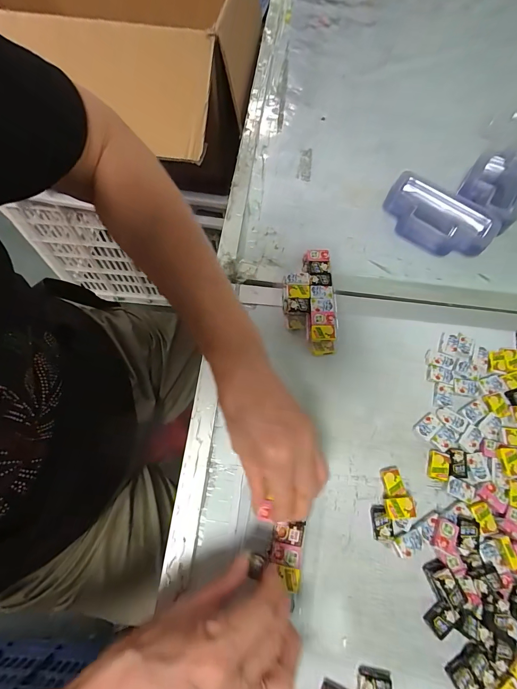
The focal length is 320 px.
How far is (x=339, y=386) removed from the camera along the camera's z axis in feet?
1.146

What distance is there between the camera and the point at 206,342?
0.794ft

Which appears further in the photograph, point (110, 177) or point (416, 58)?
point (416, 58)

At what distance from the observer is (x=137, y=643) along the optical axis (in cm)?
18.6

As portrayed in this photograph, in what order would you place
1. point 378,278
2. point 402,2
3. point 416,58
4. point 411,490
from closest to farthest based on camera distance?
point 411,490
point 378,278
point 416,58
point 402,2

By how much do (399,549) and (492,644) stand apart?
9.3 centimetres

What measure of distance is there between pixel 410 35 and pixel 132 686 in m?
1.010

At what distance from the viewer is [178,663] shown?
171 millimetres

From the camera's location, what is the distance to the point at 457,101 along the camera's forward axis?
1.959 feet

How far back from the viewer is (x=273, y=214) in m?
0.442

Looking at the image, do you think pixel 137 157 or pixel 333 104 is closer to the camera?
pixel 137 157

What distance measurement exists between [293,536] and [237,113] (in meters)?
0.584

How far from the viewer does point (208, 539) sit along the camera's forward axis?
28.2 cm

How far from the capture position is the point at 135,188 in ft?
0.790

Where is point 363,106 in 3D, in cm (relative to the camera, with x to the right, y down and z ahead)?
(17.7, -40.3, 54.9)

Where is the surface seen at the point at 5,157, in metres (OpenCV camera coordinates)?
(-0.173, -0.128, 0.220)

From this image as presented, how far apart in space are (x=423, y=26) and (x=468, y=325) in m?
0.687

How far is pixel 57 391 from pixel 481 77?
2.947 feet

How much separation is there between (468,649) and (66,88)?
20.28 inches

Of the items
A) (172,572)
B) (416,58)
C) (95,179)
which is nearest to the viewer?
(95,179)

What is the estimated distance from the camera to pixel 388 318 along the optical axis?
382 millimetres

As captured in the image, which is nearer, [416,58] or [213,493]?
[213,493]

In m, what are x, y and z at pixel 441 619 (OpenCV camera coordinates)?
(0.152, 0.228, 0.262)
